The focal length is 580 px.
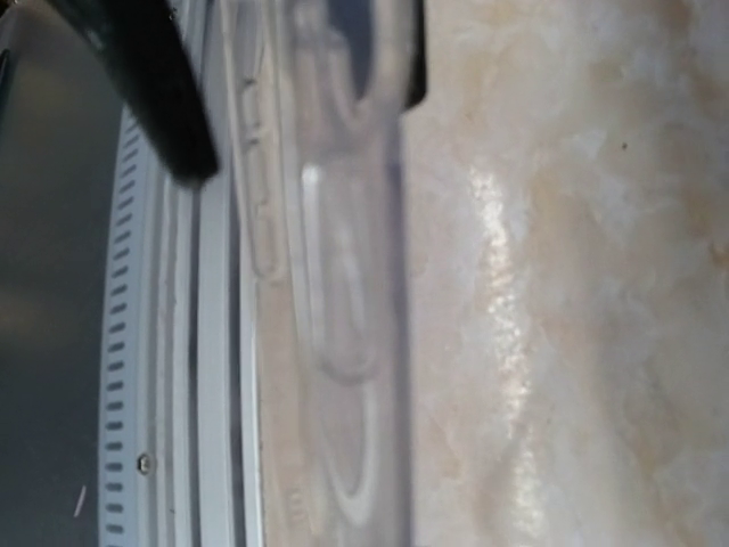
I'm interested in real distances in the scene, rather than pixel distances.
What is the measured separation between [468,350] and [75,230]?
0.306 meters

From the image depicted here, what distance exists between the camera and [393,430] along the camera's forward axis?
0.641 feet

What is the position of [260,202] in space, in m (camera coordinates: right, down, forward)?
(-0.045, -0.033, 0.262)

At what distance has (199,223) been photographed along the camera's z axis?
0.288m

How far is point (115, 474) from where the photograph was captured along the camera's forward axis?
287mm

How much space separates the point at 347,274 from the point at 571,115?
0.330 feet

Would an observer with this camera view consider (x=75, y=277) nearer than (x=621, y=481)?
No

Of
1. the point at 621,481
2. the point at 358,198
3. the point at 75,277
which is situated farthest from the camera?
the point at 75,277

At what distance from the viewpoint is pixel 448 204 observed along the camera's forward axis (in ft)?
0.657

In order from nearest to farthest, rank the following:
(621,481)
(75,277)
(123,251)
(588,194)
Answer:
(621,481) < (588,194) < (123,251) < (75,277)

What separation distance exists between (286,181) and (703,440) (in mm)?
189

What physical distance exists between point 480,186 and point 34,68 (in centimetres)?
54.0

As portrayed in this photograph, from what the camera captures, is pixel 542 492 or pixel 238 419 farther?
pixel 238 419

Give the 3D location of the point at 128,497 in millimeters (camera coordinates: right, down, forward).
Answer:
(-119, 115, 277)

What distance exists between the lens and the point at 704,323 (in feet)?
0.464

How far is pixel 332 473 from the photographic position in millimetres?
209

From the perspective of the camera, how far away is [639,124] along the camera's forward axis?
16.3cm

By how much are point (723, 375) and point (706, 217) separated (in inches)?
1.71

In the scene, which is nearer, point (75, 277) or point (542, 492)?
point (542, 492)

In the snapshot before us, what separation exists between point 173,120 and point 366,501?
6.45 inches

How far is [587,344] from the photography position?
0.160 metres

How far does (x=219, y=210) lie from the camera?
28.0 centimetres

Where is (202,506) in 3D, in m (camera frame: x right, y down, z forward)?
(-0.070, 0.103, 0.244)
